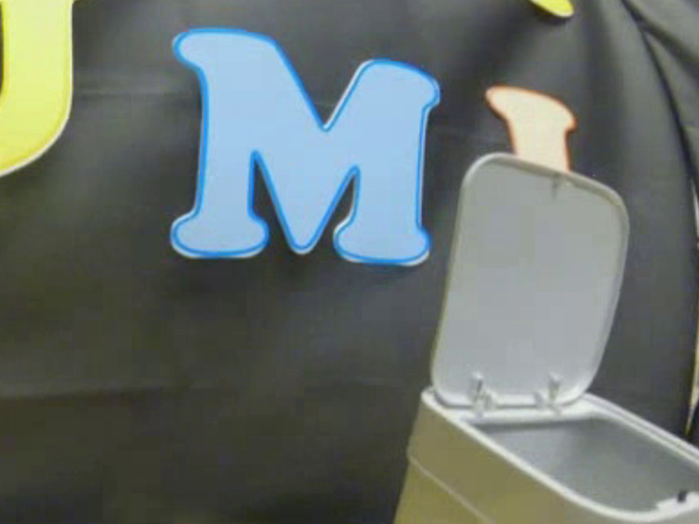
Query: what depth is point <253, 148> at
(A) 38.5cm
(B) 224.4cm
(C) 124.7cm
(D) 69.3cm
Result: D
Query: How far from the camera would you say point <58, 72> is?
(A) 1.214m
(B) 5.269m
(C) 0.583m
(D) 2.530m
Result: C
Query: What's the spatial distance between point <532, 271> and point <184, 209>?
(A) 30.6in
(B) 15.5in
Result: B
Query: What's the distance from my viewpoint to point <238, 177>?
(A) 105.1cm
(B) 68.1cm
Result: B
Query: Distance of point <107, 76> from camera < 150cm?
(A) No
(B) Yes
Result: B
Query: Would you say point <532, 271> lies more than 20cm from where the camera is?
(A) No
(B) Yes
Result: B
